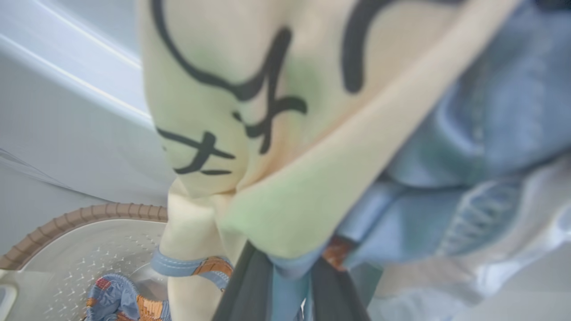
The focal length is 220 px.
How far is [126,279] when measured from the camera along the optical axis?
213mm

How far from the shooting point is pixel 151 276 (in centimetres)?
23.0

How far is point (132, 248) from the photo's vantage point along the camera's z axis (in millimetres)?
220

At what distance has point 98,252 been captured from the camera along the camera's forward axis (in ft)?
0.68
